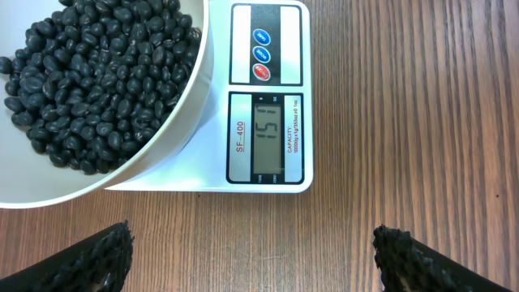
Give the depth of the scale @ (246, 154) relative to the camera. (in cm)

19.0 centimeters

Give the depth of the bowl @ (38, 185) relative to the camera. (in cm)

14.4 centimeters

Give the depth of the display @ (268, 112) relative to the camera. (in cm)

19.5 centimeters

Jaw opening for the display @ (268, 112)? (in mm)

21 millimeters

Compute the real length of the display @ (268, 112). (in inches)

2.0 inches

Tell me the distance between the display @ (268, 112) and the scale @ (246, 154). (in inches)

1.4 inches

